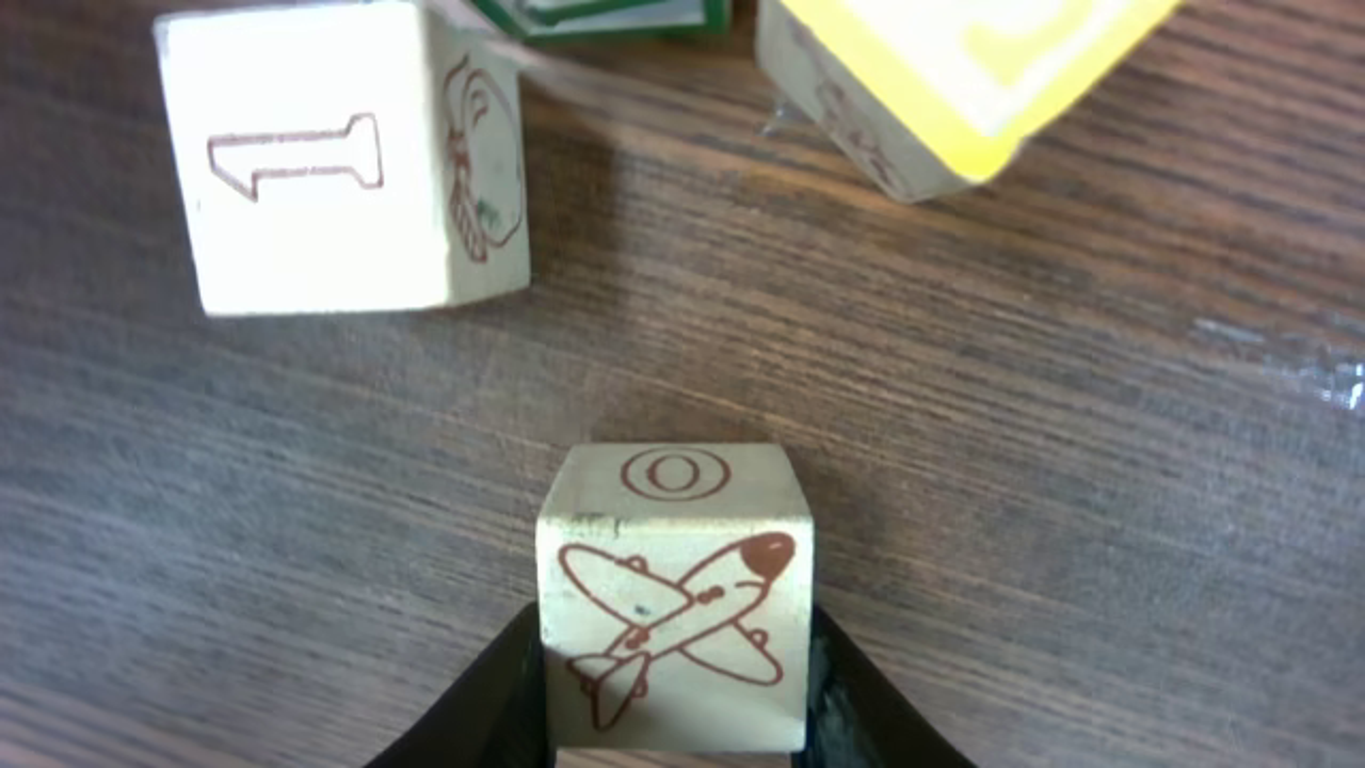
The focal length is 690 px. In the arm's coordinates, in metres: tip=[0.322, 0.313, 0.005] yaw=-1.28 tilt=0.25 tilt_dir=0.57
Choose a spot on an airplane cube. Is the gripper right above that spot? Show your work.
Airplane cube: pixel (672, 587)
Going straight down, the gripper lands at: (674, 636)
Gap right in the picture ~ 0.001 m
Gap up in the picture ~ 0.014 m
Picture right, in the arm's axes = (cos(yaw), sin(yaw)) = (cos(-1.28), sin(-1.28)) = (0.287, -0.958)
Picture up, in the arm's axes = (-sin(yaw), cos(yaw)) = (0.958, 0.287)
Move = gap right * picture right + gap up * picture up = 0.001 * (0.287, -0.958) + 0.014 * (0.958, 0.287) = (0.014, 0.003) m
Goal = tip + move = (0.322, 0.313) + (0.014, 0.003) = (0.336, 0.316) m
Length of the move = sqrt(0.014**2 + 0.003**2) = 0.014 m
Lined up (within 0.02 m)? 0.014 < 0.02, so yes
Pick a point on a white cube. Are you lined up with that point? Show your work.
White cube: pixel (323, 180)
Going straight down, the gripper lands at: (674, 636)
Gap right in the picture ~ -0.034 m
Gap up in the picture ~ 0.059 m
Picture right, in the arm's axes = (cos(yaw), sin(yaw)) = (cos(-1.28), sin(-1.28)) = (0.287, -0.958)
Picture up, in the arm's axes = (-sin(yaw), cos(yaw)) = (0.958, 0.287)
Move = gap right * picture right + gap up * picture up = -0.034 * (0.287, -0.958) + 0.059 * (0.958, 0.287) = (0.047, 0.050) m
Goal = tip + move = (0.322, 0.313) + (0.047, 0.050) = (0.369, 0.363) m
Length of the move = sqrt(0.047**2 + 0.050**2) = 0.069 m
Lined up (within 0.02 m)? 0.069 >= 0.02, so no
